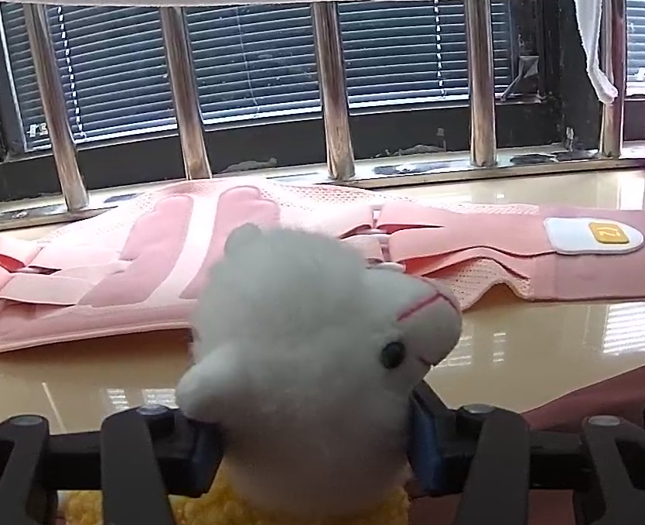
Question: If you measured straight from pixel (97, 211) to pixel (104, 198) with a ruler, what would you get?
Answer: About 2.5 cm.

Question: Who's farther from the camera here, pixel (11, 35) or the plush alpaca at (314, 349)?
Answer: Pixel (11, 35).

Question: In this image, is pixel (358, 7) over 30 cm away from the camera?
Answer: Yes.

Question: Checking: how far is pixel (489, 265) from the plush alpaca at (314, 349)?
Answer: About 24.2 cm.

